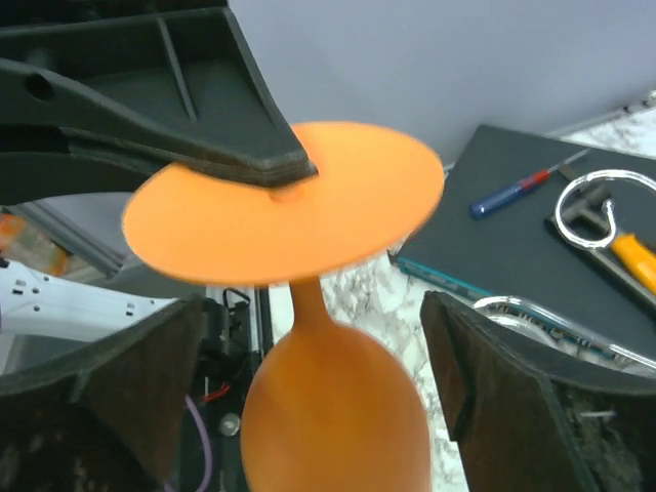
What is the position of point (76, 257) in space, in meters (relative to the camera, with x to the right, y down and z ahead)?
(-0.535, 0.018, 0.835)

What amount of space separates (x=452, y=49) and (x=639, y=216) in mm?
334

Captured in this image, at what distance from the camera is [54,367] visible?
0.08 meters

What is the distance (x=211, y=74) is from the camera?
5.43 inches

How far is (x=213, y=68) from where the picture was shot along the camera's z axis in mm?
141

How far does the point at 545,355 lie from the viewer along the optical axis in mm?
86

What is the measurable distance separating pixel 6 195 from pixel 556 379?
0.18 meters

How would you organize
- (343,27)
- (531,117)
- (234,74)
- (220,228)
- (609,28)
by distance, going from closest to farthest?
(220,228), (234,74), (343,27), (609,28), (531,117)

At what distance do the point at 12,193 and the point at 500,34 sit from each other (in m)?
0.62

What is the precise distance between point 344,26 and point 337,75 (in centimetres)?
6.8

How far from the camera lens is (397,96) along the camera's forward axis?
2.016 feet

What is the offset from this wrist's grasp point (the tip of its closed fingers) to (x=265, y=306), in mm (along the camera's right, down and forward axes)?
(-100, 75, 506)

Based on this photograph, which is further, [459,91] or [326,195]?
[459,91]

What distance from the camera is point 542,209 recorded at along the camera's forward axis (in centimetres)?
55.4

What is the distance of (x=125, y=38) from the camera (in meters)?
0.13

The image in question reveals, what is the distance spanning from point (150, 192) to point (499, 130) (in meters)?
0.66

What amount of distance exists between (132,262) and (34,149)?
2.389 ft

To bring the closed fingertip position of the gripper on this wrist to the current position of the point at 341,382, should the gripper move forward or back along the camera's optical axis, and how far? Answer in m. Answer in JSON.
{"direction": "back", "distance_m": 0.026}

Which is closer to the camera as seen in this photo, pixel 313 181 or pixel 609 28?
pixel 313 181

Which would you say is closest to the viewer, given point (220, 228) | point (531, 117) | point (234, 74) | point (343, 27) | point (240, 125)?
point (220, 228)

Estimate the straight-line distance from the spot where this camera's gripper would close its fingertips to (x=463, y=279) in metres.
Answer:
0.43

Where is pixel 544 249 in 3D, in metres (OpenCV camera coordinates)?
(0.280, 0.001, 0.523)

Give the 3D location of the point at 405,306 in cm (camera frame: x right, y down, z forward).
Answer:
(10.8, 8.4, 58.4)

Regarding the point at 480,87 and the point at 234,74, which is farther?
the point at 480,87

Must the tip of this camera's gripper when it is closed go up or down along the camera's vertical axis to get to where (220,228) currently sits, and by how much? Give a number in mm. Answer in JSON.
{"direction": "up", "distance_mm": 24}

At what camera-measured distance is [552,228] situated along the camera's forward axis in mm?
522

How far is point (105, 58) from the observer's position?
0.439ft
